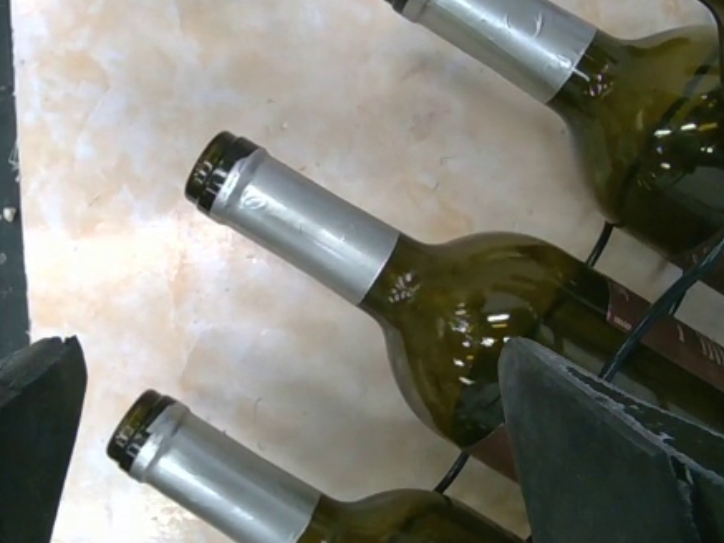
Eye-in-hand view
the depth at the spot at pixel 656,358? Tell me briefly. About 22.3 cm from the camera.
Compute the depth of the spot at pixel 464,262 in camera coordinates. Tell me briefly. 23.1 cm from the camera.
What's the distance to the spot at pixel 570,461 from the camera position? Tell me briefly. Maybe 11.3 cm.
